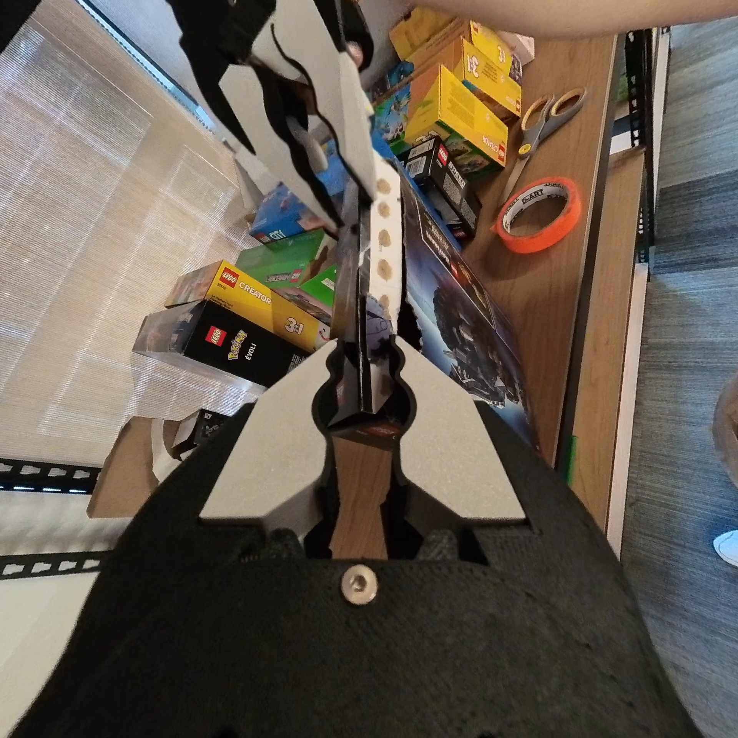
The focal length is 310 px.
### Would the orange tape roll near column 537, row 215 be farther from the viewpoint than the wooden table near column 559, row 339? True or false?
True.

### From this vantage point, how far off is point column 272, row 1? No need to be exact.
15 cm.

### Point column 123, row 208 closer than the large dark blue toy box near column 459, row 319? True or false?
False.

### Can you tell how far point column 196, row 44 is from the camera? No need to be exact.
17 cm.

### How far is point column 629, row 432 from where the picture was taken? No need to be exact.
113 cm.

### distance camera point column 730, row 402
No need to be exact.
27 cm.

